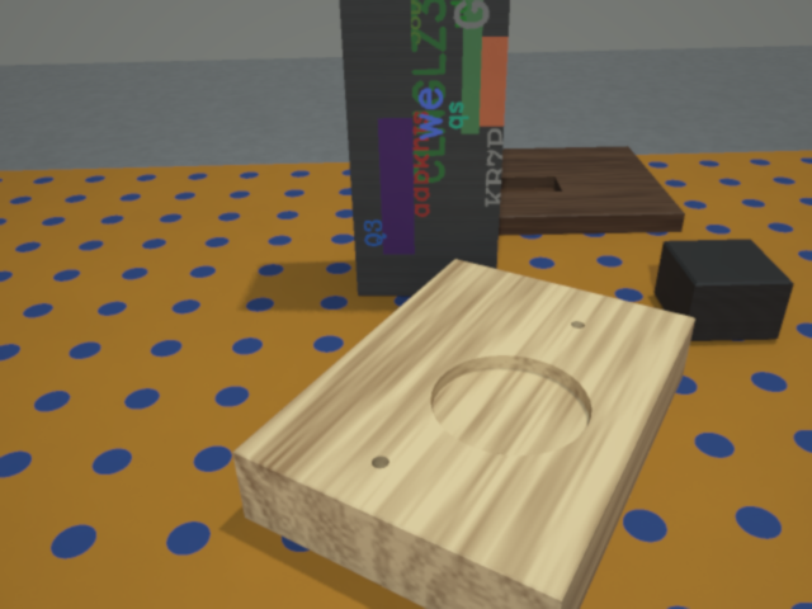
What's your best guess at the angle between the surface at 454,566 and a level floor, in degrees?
90

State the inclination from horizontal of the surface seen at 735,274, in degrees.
0

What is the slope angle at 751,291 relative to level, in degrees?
89

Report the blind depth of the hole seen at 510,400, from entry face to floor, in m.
0.005

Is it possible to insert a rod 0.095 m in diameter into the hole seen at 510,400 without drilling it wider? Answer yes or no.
no

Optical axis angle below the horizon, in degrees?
31

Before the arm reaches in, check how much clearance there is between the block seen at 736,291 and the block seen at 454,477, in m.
0.021

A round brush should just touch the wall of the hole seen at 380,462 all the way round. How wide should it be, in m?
0.005

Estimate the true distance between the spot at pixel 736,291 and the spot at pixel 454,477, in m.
0.140

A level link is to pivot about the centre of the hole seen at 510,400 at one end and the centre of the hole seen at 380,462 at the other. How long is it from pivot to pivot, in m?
0.043

